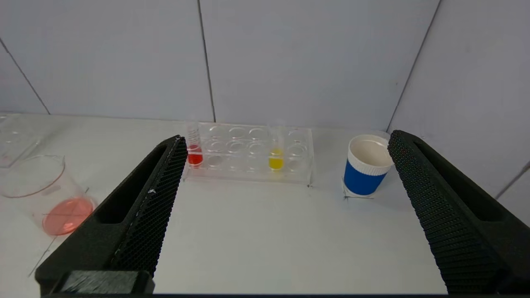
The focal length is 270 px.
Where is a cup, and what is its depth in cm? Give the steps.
Pixel: (369, 162)
Opposite edges: (364, 196), (373, 135)
Apparent span = sqrt((373 - 364)**2 + (196 - 135)**2) = 62 px
Actual span ~ 10.7 cm
Depth = focal length * actual span / apparent span = 270 * 10.7 / 62 = 46.6 cm
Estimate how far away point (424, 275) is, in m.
0.38
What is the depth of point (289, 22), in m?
0.47
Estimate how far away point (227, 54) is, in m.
0.51
